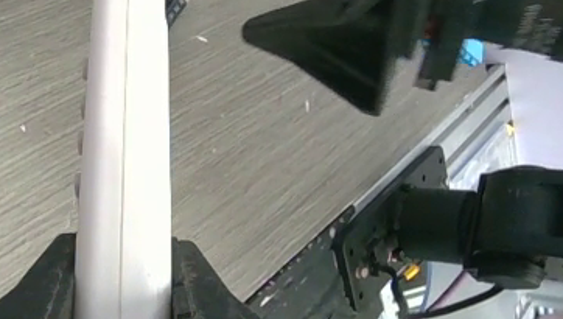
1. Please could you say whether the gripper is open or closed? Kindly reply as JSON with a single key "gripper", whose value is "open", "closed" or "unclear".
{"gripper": "unclear"}
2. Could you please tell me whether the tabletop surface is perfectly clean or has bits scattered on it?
Small bits scattered on it
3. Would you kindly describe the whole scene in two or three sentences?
The view looks down on a greyish-brown, wood-grained surface dotted with small pale specks. A long white object runs up the left side, with black parts around its lower end, and a dark, pointed black shape reaches in from the upper right. At the lower right there is a black bracket and a rounded black mechanical part with cables, next to a pale, cluttered area beyond the surface's edge.
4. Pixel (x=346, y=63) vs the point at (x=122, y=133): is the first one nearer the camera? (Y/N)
N
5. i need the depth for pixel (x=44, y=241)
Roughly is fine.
around 323 mm
